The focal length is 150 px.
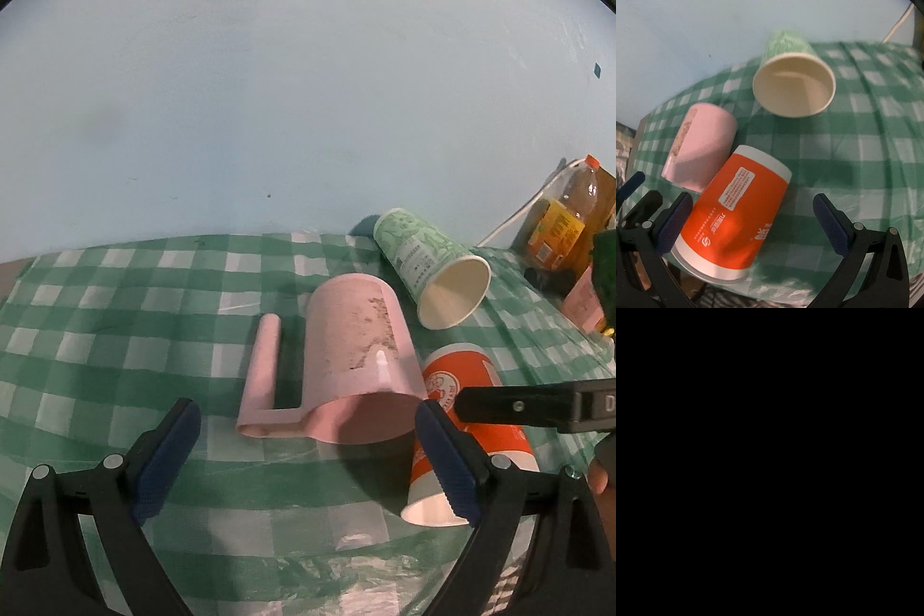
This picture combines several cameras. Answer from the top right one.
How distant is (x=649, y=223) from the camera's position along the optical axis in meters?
0.055

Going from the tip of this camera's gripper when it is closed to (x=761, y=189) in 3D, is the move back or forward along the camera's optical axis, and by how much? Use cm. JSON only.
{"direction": "back", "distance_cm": 2.5}

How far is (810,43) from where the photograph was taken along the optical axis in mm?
208

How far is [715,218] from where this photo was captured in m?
0.088

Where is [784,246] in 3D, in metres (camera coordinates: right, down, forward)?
(0.019, 0.098, 0.132)

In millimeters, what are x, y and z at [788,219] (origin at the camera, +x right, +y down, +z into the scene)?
(21, 68, 142)

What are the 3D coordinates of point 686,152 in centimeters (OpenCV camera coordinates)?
(-8.5, -0.1, 13.2)

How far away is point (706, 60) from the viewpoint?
23.6 cm

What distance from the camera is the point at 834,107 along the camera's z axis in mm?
162

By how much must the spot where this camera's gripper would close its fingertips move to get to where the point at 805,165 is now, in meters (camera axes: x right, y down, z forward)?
(0.054, -0.024, 0.026)

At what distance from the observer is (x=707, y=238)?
0.082 meters

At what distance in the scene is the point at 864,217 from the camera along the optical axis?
0.380 ft

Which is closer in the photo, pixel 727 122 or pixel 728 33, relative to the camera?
pixel 727 122

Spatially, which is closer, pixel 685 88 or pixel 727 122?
pixel 727 122

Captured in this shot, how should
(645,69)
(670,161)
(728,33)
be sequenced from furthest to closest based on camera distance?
1. (645,69)
2. (728,33)
3. (670,161)

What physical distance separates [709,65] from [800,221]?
322 mm

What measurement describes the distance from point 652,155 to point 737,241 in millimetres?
323

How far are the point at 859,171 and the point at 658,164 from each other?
350 mm

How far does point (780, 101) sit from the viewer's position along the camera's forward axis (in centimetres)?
17.0

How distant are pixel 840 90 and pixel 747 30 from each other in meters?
0.184

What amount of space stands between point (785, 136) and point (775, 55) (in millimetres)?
93

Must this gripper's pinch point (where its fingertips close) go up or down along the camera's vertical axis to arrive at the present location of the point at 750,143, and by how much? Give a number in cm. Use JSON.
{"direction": "up", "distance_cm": 5.0}

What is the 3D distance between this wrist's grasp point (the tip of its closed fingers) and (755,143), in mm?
74

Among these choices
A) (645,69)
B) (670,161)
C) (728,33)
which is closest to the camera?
(670,161)

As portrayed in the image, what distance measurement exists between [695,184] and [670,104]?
0.993 ft

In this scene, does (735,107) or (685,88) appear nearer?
(735,107)

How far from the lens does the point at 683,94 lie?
29.6cm
